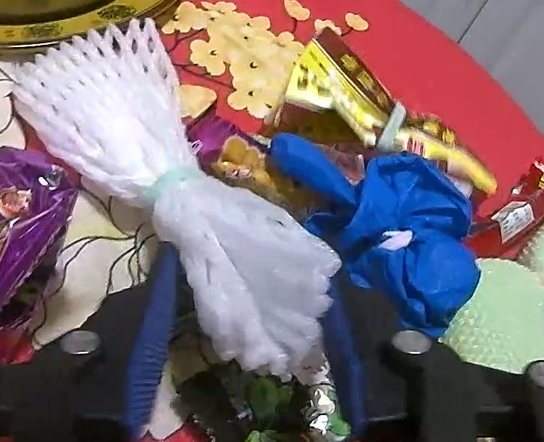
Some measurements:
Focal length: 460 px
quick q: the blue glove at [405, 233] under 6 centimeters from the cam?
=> no
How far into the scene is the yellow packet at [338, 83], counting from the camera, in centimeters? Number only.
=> 19.2
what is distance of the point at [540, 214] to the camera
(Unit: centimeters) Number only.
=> 20.6
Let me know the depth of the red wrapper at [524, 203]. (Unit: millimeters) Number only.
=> 207
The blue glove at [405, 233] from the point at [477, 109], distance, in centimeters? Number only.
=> 16.1
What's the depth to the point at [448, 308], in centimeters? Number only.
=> 14.8
